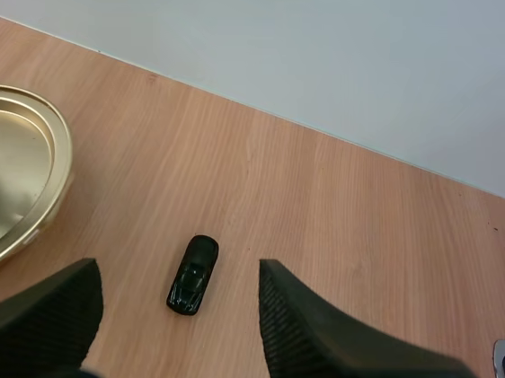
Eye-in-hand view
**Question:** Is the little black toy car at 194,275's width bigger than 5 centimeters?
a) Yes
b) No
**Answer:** b

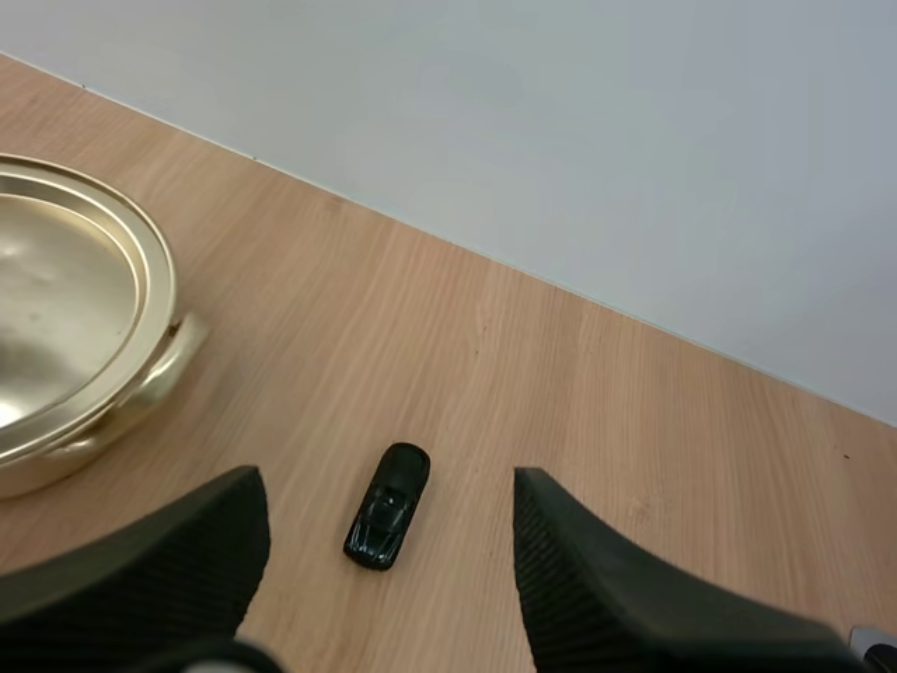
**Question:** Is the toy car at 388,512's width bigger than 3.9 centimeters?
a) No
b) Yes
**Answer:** a

